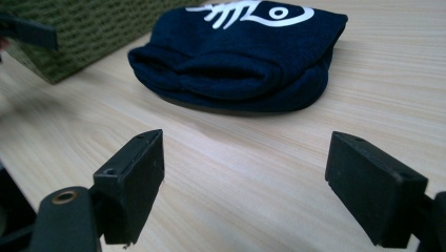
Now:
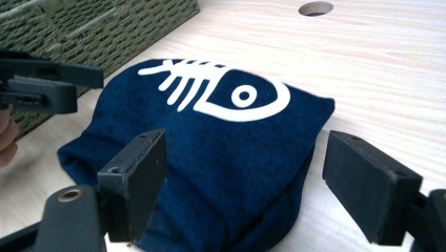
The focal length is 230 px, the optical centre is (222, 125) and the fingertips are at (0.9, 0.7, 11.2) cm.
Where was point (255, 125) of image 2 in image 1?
[290, 27]
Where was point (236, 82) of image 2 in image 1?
[271, 5]
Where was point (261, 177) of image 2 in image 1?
[300, 50]
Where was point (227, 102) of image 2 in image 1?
[266, 16]
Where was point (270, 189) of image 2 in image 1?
[309, 55]
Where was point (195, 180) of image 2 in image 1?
[252, 50]
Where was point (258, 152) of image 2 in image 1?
[295, 40]
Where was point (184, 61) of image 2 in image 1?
[222, 3]
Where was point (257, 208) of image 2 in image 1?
[300, 65]
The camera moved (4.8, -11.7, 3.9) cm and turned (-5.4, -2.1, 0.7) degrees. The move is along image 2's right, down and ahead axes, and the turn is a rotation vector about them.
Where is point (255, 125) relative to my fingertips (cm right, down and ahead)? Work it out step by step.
Match in image 1: (290, 27)
Lens distortion: small
Corrected for the turn = (290, 27) rotated by (5.4, 2.1, -0.7) degrees = (301, -2)
Disparity in y = -2 - 125 = -127 px
Pixels from centre = -2 - 125 = -127 px
Depth = (focal length * move down - pixels from centre * move ahead) / disparity = (230 * (-11.7) - (-127) * 3.9) / (-127) = (-2691 - (-495.3)) / (-127) = -2195.7 / (-127) = 17.3 cm
Right of the camera = (x - centre x) * depth / focal length = (255 - 222) * 17.3 / 230 = 2.5 cm
Down from the camera = (y - centre y) * depth / focal length = (125 - 125) * 17.3 / 230 = 0.0 cm
From the fingertips = (right, down, depth) - fingertips = (2.5, 0.0, 17.3) - (0.9, 0.7, 11.2) = (1.6, -0.7, 6.1) cm
Between the fingers? no
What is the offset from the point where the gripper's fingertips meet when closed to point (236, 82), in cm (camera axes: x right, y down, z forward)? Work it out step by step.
Match in image 1: (271, 5)
Lens distortion: small
Corrected for the turn = (271, 5) rotated by (5.4, 2.1, -0.7) degrees = (281, -26)
Disparity in y = -26 - 82 = -108 px
Pixels from centre = -26 - 125 = -151 px
Depth = (focal length * move down - pixels from centre * move ahead) / disparity = (230 * (-11.7) - (-151) * 3.9) / (-108) = (-2691 - (-588.9)) / (-108) = -2102.1 / (-108) = 19.5 cm
Right of the camera = (x - centre x) * depth / focal length = (236 - 222) * 19.5 / 230 = 1.2 cm
Down from the camera = (y - centre y) * depth / focal length = (82 - 125) * 19.5 / 230 = -3.6 cm
From the fingertips = (right, down, depth) - fingertips = (1.2, -3.6, 19.5) - (0.9, 0.7, 11.2) = (0.3, -4.3, 8.3) cm
Between the fingers? no
